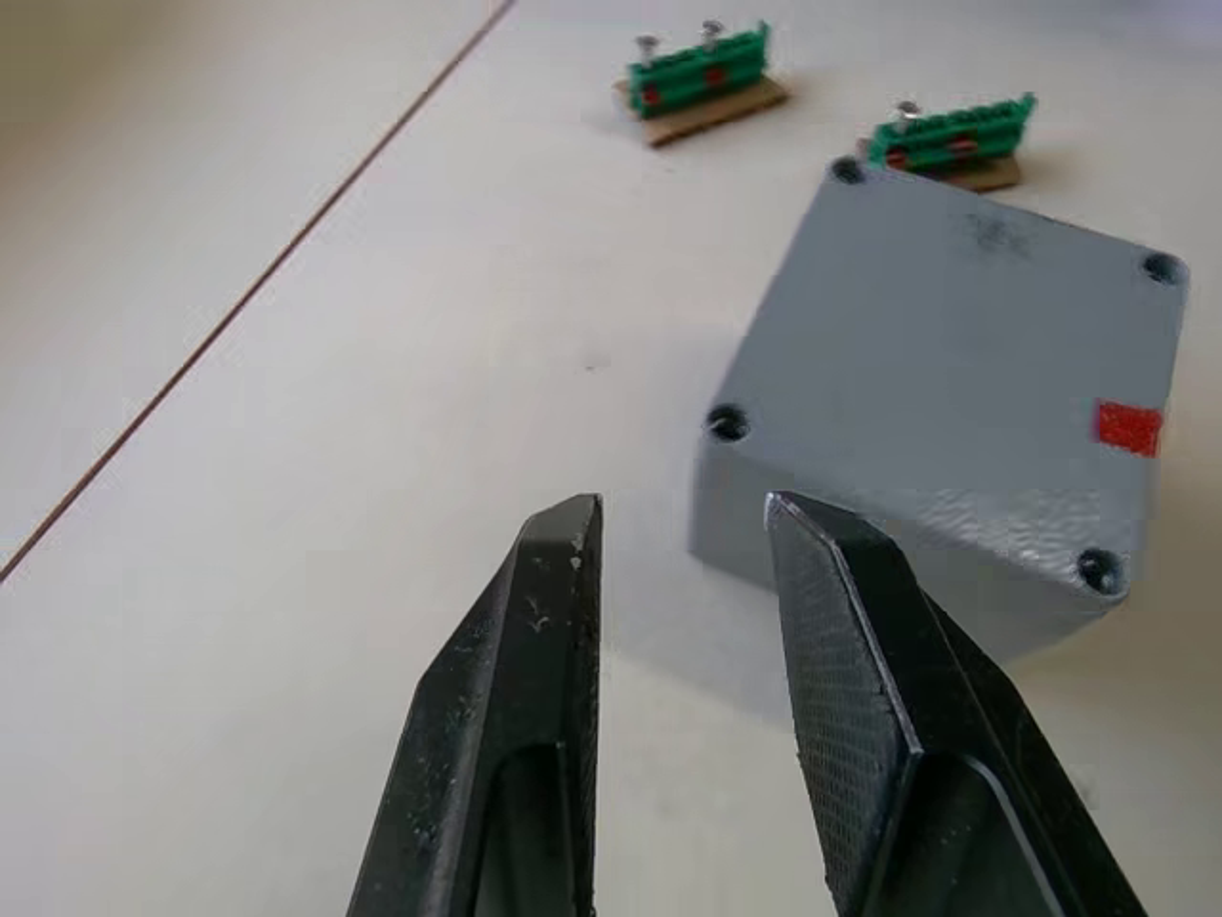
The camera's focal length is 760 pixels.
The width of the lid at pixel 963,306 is 3 inches.
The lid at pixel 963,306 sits 6 inches from the camera.
